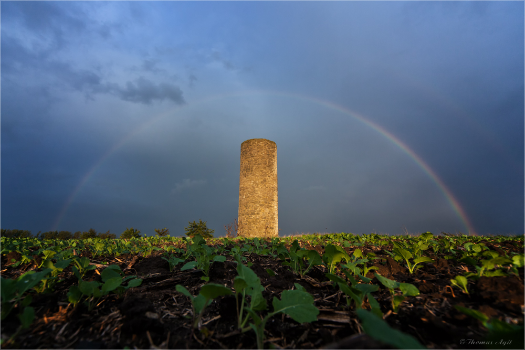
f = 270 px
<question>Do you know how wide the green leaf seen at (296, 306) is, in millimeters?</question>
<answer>To grasp the green leaf seen at (296, 306), the gripper must open about 42 millimeters.</answer>
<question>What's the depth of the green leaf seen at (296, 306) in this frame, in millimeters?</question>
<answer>The range from the camera to the green leaf seen at (296, 306) is 391 millimeters.</answer>
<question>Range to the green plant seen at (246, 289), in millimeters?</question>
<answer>The estimated depth of the green plant seen at (246, 289) from the camera is 414 millimeters.</answer>
